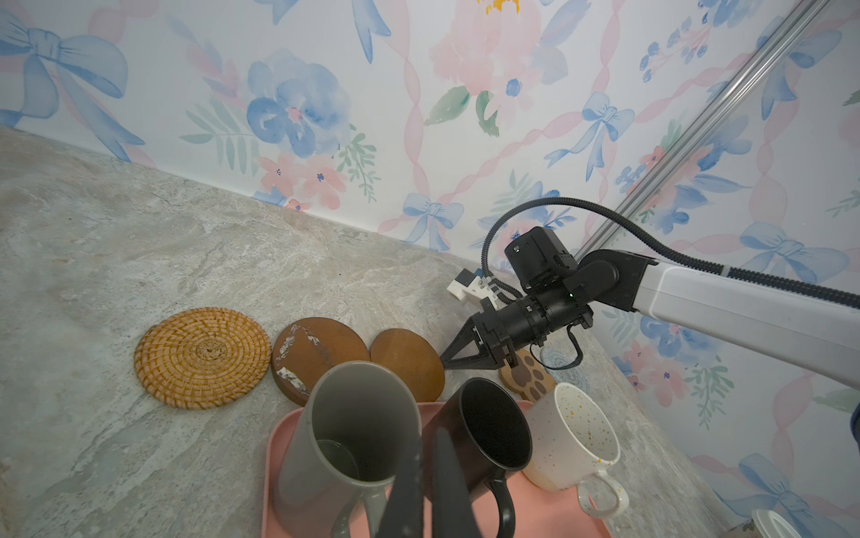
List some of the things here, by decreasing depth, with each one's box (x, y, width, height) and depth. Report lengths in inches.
1. round wooden coaster: [370, 329, 75, 73]; 16.0 in
2. pink tray: [262, 401, 350, 137]; 13.6 in
3. round wooden coaster: [271, 317, 99, 89]; 13.3 in
4. black mug: [422, 377, 110, 161]; 12.6 in
5. white speckled mug: [523, 383, 106, 136]; 12.5 in
6. woven coaster: [134, 308, 137, 101]; 11.2 in
7. gray mug: [272, 361, 149, 177]; 11.0 in

